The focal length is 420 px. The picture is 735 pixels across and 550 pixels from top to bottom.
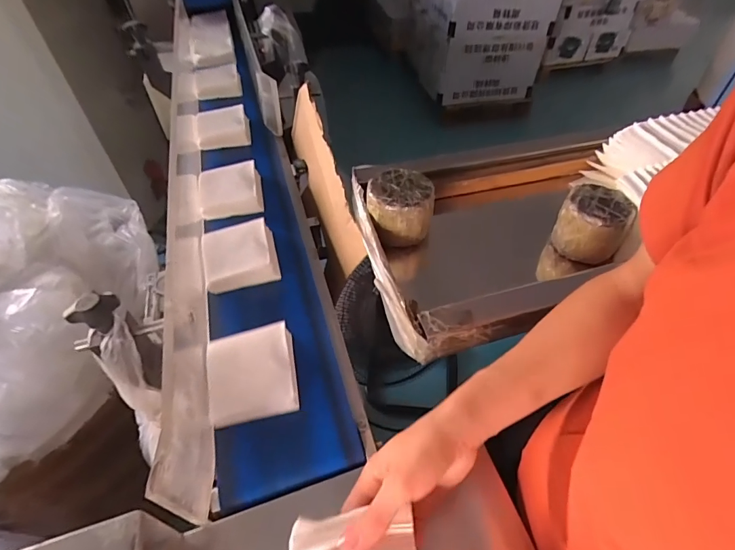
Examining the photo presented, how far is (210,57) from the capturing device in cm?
101.1

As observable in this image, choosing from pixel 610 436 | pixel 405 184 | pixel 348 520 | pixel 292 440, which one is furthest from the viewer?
pixel 405 184

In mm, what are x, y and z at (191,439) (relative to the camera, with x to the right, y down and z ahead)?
(-161, 152, 407)

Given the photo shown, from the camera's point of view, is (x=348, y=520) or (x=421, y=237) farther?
(x=421, y=237)

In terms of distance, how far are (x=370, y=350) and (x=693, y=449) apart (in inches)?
42.07

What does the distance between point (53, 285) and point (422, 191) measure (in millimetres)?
670

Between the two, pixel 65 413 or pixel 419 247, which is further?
pixel 65 413

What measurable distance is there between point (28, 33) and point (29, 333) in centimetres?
103.3

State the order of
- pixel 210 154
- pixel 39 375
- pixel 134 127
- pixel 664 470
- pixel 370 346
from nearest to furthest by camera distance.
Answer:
pixel 664 470 < pixel 39 375 < pixel 210 154 < pixel 370 346 < pixel 134 127

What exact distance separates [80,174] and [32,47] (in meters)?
0.48

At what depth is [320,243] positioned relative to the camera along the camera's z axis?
704 millimetres

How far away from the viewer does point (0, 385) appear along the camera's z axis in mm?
645

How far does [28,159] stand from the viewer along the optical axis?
1.56 metres

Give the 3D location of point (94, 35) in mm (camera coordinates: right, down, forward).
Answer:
(-876, -777, 1412)

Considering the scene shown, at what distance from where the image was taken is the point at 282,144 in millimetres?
858

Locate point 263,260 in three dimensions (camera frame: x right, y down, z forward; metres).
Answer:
(-0.138, -0.020, 0.581)

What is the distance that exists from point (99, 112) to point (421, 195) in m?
1.46

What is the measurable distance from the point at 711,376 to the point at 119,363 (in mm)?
516

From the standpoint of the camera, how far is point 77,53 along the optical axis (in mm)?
1359

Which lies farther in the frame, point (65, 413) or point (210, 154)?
point (210, 154)

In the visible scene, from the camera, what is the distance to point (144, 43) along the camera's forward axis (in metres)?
0.96

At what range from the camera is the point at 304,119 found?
0.77m

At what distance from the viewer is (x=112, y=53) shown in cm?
149.8
